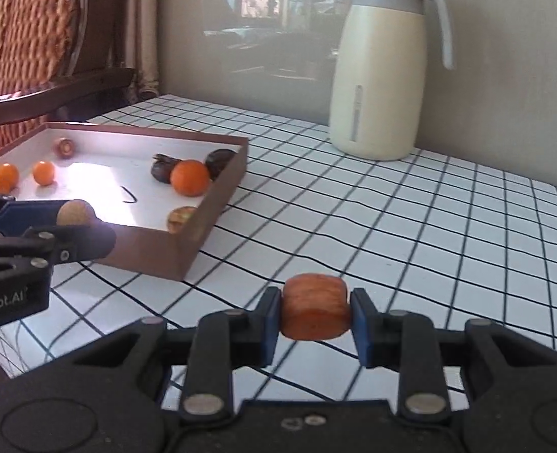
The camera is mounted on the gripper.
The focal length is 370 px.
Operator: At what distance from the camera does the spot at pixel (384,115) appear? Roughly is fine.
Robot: 48 cm.
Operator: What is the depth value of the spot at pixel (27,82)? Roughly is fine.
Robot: 74 cm.
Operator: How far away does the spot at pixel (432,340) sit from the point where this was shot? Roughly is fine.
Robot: 8 cm.
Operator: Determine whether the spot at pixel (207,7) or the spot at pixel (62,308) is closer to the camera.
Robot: The spot at pixel (62,308).
